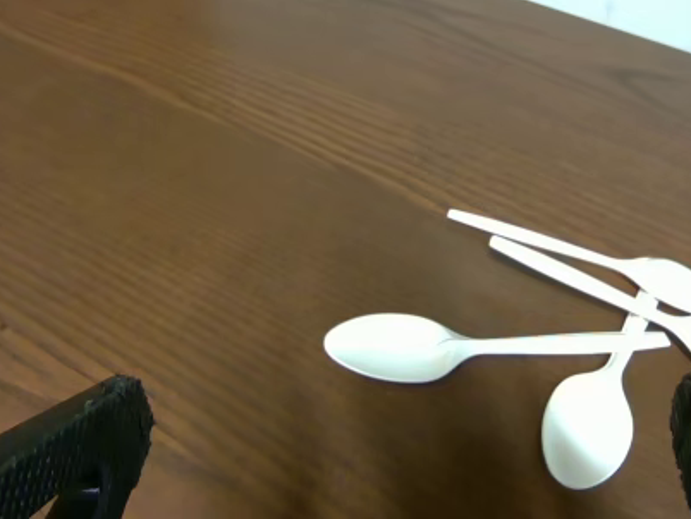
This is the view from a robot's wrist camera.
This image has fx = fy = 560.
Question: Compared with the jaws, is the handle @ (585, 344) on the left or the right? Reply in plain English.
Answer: Relative to my fingers, the handle @ (585, 344) is on my right.

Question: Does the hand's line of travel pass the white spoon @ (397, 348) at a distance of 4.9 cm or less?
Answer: no

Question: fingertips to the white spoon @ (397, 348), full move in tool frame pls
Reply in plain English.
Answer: In gripper coordinates, the offset from the fingertips to the white spoon @ (397, 348) is 0.2 cm to the left, 9.5 cm down and 12.9 cm forward.

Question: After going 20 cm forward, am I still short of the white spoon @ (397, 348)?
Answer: no

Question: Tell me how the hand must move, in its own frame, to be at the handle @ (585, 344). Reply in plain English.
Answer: In the end effector's own frame, reaching the handle @ (585, 344) takes a move of 8.7 cm to the right, 10.3 cm down and 14.2 cm forward.

